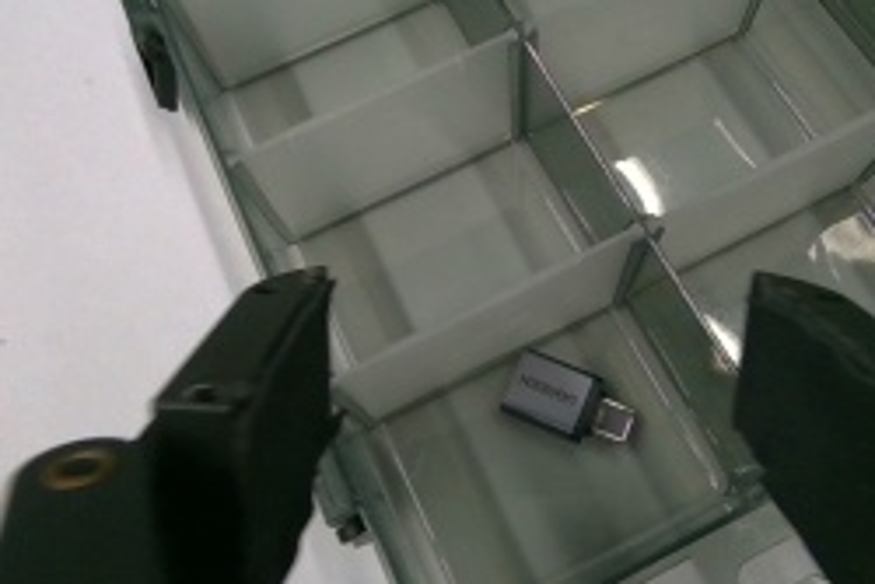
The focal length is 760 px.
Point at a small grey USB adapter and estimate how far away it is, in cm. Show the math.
Position in the image: (558, 396)
Opposite edges: (511, 378), (631, 426)
Apparent size = sqrt((631 - 511)**2 + (426 - 378)**2) = 129 px
Real size ~ 2.7 cm
Depth = focal length * real size / apparent size = 760 * 2.7 / 129 = 15.9 cm
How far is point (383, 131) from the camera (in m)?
0.158
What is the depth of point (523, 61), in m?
0.155
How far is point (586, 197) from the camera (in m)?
0.161
